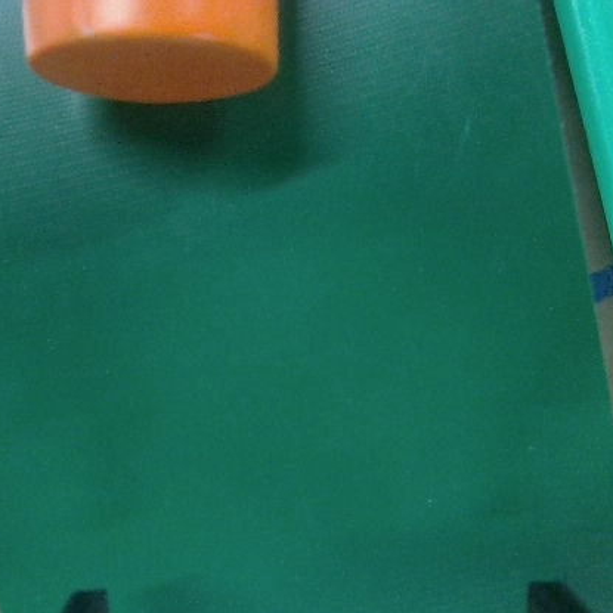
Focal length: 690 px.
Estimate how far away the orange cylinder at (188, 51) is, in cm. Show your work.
Physical span: about 4.4 cm
Edges: (27, 51), (278, 51)
Span in the image = 278 - 27 = 251 px
Distance from the camera = focal length * physical span / span in the image = 690 * 4.4 / 251 = 12.1 cm
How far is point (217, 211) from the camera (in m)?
0.148
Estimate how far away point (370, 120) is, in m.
0.146
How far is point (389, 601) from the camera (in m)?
0.162
